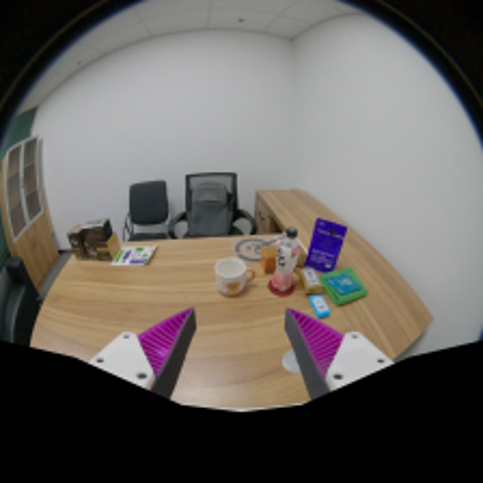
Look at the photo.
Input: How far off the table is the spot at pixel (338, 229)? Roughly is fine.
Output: It's 17 cm up.
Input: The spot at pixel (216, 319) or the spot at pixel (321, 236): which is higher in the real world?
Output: It's the spot at pixel (321, 236).
